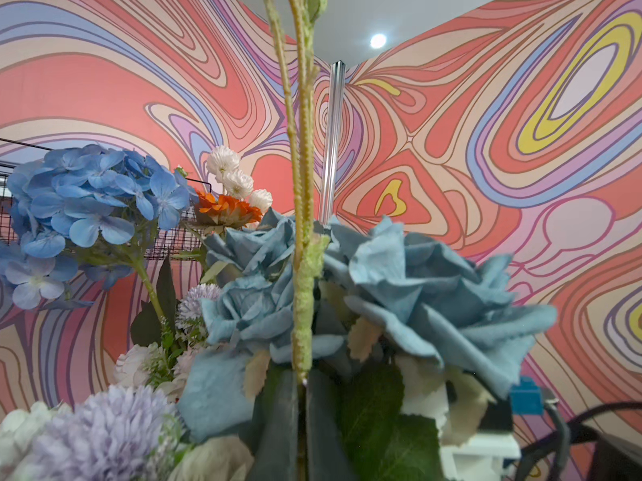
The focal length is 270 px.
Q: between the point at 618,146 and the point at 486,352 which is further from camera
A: The point at 618,146
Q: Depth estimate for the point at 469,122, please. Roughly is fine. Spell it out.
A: Sixty-four centimetres
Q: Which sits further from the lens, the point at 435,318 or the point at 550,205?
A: The point at 550,205
